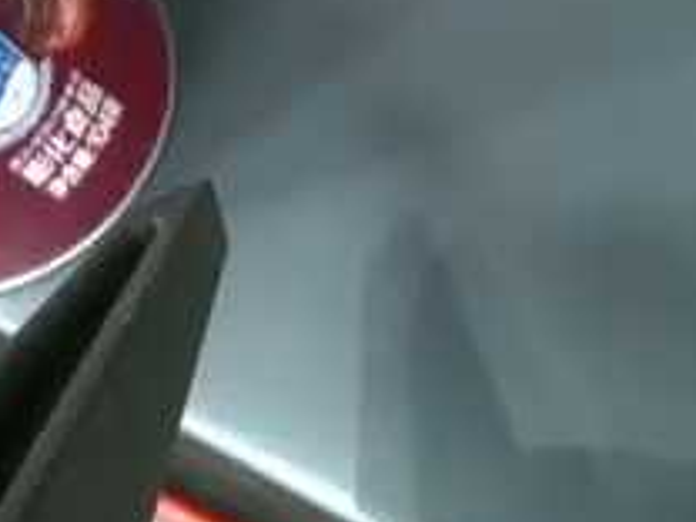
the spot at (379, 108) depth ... 172 millimeters
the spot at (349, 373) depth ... 161 millimeters
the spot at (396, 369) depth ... 160 millimeters
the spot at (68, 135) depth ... 156 millimeters
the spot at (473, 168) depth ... 166 millimeters
